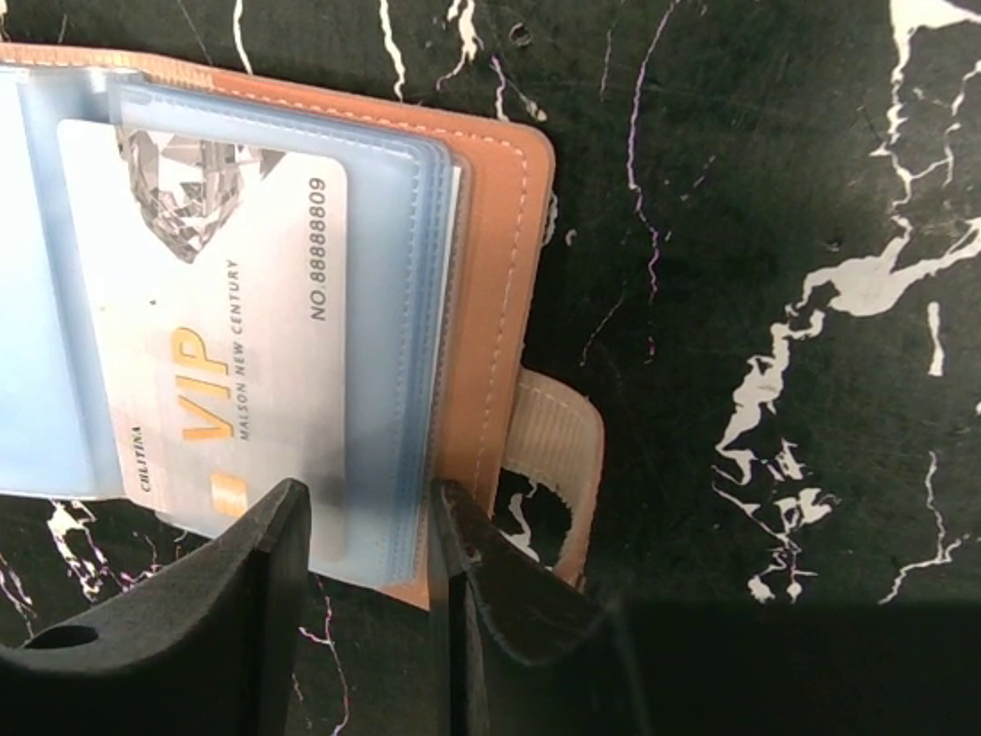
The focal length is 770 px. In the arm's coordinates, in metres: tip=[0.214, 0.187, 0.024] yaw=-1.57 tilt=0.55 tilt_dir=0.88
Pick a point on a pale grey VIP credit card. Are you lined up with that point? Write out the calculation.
Pale grey VIP credit card: pixel (205, 216)
Spot straight below the gripper: (373, 482)
Gap right in the picture ≈ -0.027 m
Gap up in the picture ≈ 0.051 m
Picture right, in the arm's axes = (cos(yaw), sin(yaw)) = (cos(-1.57), sin(-1.57)) = (0.001, -1.000)
Picture up, in the arm's axes = (-sin(yaw), cos(yaw)) = (1.000, 0.001)
Move = gap right × picture right + gap up × picture up = -0.027 × (0.001, -1.000) + 0.051 × (1.000, 0.001) = (0.051, 0.027) m
New position = tip + move = (0.214, 0.187) + (0.051, 0.027) = (0.265, 0.214) m
Distance to move = √(0.051² + 0.027²) = 0.058 m
Lined up (within 0.02 m)? 0.058 ≥ 0.02, so no
